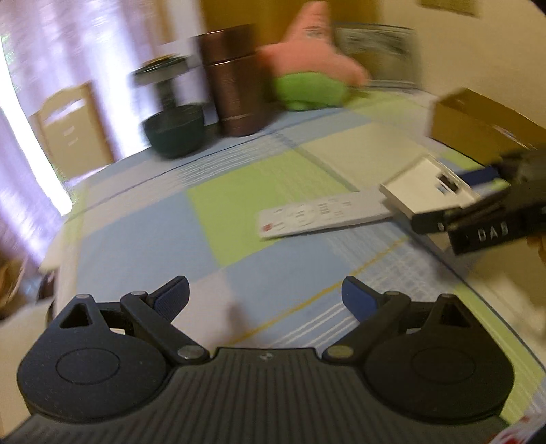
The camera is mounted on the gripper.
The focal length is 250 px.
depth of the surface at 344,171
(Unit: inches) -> 12.4in
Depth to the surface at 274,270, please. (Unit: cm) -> 22.2cm
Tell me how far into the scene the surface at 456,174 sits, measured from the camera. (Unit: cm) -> 21.5cm
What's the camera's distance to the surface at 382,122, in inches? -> 15.9in
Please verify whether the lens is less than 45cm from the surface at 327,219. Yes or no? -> yes
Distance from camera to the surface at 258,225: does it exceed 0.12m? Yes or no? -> yes
